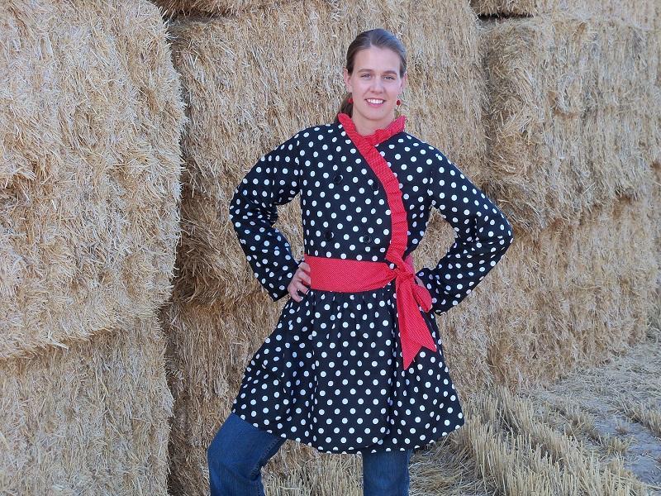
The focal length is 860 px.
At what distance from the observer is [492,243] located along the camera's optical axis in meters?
2.44

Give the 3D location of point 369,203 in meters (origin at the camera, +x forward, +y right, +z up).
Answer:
(2.38, 0.11, 0.12)

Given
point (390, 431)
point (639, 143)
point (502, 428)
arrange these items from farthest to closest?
point (639, 143) > point (502, 428) > point (390, 431)

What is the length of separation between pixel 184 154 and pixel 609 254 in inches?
111

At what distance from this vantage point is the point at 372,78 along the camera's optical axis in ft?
7.92

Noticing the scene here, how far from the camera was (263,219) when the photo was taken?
2.58m

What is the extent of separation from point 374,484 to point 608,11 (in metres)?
3.36

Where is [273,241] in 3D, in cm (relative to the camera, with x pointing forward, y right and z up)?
(256, -17, 2)

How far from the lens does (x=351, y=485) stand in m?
3.19

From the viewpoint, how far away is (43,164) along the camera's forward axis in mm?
2172

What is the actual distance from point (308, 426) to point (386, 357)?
28 centimetres

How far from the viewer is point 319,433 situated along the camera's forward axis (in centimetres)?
225

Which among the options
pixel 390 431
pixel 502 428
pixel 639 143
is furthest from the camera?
pixel 639 143

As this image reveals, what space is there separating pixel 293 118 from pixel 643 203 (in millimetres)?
2703

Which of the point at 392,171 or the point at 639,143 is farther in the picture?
the point at 639,143

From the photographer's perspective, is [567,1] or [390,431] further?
[567,1]

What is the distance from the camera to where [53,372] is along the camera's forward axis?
7.76 ft

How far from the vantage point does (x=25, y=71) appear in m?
2.14

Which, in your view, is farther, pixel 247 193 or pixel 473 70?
pixel 473 70

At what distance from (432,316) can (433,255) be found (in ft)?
4.86

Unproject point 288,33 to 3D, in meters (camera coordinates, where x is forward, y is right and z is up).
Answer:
(3.12, -0.15, 0.78)

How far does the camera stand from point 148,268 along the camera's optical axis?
2.52m

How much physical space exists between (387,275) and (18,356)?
3.28ft
